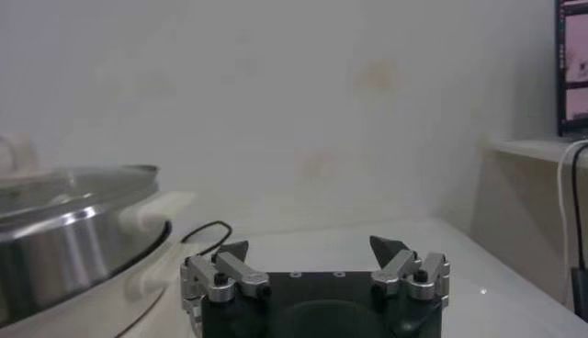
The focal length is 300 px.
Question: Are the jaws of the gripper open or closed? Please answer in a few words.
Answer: They are open.

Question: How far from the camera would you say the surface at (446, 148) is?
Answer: Around 65.5 centimeters.

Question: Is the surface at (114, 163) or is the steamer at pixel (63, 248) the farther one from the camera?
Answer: The surface at (114, 163).

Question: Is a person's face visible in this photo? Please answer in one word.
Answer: No

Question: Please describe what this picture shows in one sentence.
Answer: A black and silver robotic gripper is positioned before a white surface and wall, with a metallic pot-like appliance on the left and part of a screen on a shelf at the upper right.

